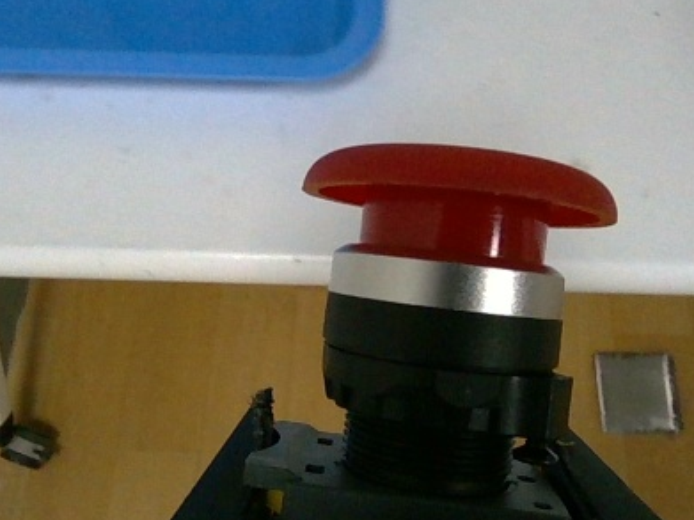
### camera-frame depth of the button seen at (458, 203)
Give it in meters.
Roughly 0.080 meters.

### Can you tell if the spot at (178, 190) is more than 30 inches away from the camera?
no

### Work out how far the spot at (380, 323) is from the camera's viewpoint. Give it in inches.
3.1 inches.

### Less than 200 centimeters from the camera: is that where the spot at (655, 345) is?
yes

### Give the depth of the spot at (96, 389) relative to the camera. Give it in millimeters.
Looks like 1151 millimeters.

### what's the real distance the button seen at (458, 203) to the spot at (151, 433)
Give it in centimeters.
Straight line: 112.7 centimeters.

